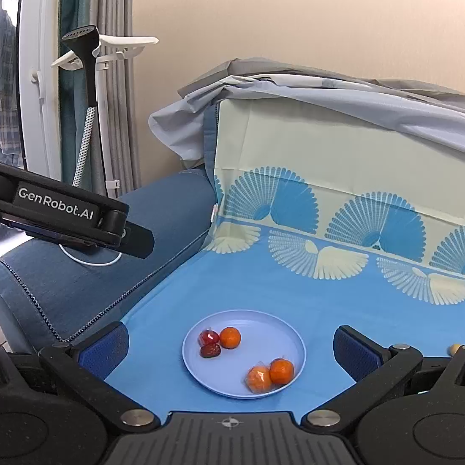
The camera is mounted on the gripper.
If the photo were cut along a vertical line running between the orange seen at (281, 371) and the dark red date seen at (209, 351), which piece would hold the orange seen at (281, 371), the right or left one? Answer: right
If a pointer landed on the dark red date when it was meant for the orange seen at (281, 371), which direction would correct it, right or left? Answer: right
